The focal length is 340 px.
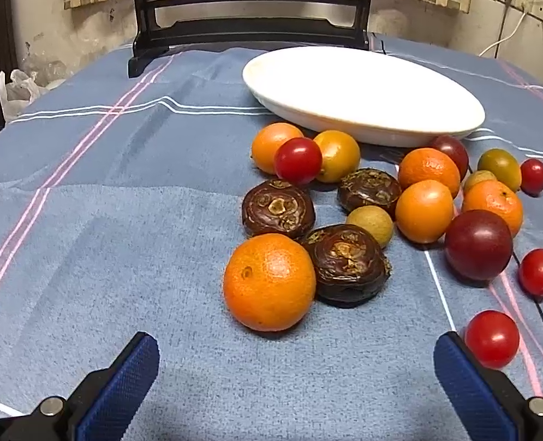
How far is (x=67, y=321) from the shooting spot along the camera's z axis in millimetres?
150

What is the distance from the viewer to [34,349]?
0.14 m

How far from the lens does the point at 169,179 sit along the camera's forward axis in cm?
23.5

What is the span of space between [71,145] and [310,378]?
294 mm

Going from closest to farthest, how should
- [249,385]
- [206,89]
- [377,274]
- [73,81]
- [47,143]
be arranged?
1. [249,385]
2. [377,274]
3. [47,143]
4. [206,89]
5. [73,81]

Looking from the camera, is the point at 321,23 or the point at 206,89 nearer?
the point at 206,89

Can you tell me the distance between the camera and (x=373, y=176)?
211 mm

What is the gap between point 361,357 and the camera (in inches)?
5.50

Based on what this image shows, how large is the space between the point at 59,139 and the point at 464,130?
38.0 cm

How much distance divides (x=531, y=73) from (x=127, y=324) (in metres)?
1.54

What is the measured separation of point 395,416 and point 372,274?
0.221 ft

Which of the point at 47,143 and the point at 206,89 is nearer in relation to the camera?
the point at 47,143

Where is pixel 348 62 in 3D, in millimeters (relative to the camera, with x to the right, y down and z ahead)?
(101, -215, 410)

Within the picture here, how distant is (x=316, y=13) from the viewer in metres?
1.01

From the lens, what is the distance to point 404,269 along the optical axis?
0.18 meters

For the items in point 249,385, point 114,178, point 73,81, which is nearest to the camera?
point 249,385

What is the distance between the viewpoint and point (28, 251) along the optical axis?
0.609 ft

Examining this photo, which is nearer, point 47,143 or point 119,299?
point 119,299

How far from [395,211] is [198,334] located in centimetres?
13.5

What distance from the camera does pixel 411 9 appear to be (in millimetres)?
950

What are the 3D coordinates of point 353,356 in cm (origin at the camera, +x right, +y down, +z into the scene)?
(3.7, 6.2, 14.0)

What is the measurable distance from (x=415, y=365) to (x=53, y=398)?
0.473 ft

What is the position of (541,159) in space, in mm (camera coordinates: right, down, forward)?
(308, -77, 289)
